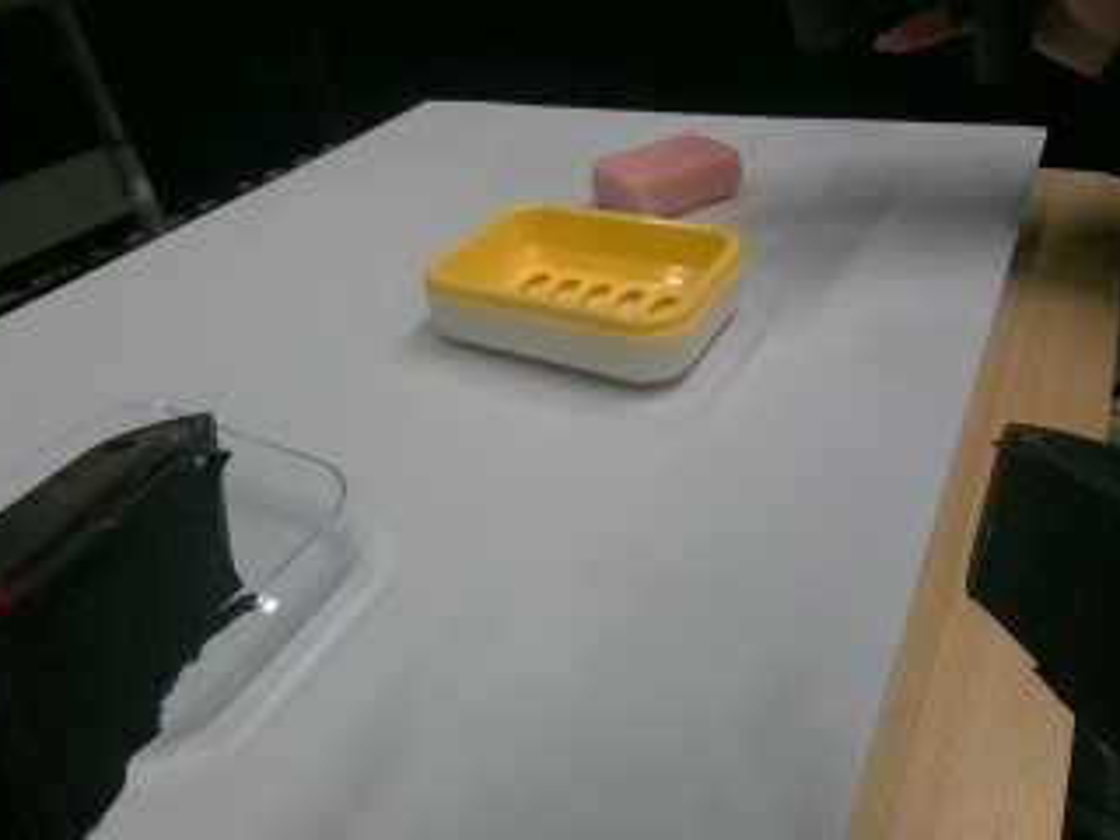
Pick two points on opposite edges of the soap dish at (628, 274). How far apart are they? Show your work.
Real span ≈ 13.5 cm
Edges: (430, 268), (728, 311)
Span in pixels = sqrt((728 - 430)^2 + (311 - 268)^2) = 301 px
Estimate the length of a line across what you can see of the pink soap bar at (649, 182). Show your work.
Real span ≈ 8.5 cm
Edges: (597, 199), (737, 155)
Span in pixels = sqrt((737 - 597)^2 + (199 - 155)^2) = 147 px
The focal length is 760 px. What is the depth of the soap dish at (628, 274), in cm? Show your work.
Distance from the camera = focal length * real span / span in pixels = 760 * 13.5 / 301 = 34.1 cm
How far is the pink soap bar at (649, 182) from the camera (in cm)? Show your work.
Distance from the camera = focal length * real span / span in pixels = 760 * 8.5 / 147 = 43.9 cm
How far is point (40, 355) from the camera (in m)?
0.407
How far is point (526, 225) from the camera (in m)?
0.392
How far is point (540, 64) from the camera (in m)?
1.148
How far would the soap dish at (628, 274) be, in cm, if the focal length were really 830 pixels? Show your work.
Distance from the camera = focal length * real span / span in pixels = 830 * 13.5 / 301 = 37.2 cm
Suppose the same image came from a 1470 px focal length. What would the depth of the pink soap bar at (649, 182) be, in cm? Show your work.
Distance from the camera = focal length * real span / span in pixels = 1470 * 8.5 / 147 = 85.0 cm
